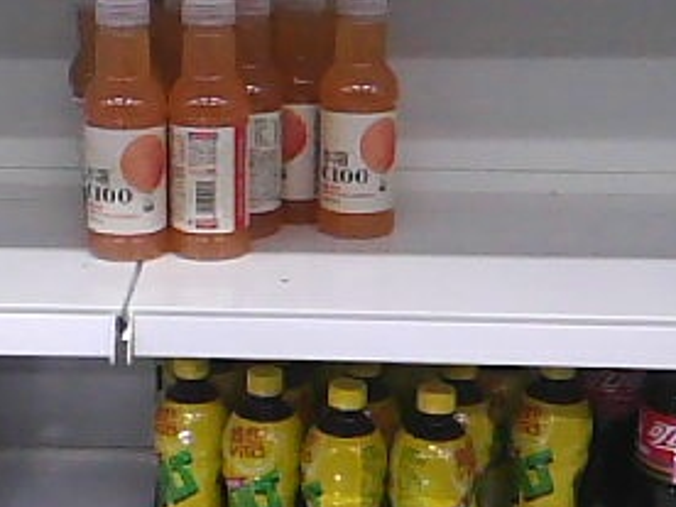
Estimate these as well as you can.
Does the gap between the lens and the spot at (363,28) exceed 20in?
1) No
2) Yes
2) Yes
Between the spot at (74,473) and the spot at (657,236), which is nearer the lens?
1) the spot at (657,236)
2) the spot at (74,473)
1) the spot at (657,236)
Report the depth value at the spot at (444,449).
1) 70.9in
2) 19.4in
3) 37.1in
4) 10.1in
3) 37.1in
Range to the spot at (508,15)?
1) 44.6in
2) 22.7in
1) 44.6in
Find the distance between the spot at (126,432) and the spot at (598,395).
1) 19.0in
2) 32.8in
1) 19.0in
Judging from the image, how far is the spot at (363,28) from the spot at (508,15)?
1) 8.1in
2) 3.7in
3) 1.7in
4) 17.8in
1) 8.1in
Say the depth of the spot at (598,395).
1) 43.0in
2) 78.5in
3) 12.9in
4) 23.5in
1) 43.0in
